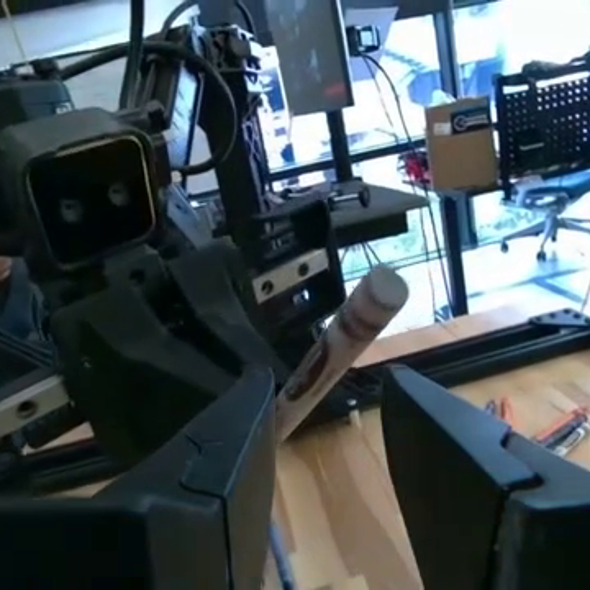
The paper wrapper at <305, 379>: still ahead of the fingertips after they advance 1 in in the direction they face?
no

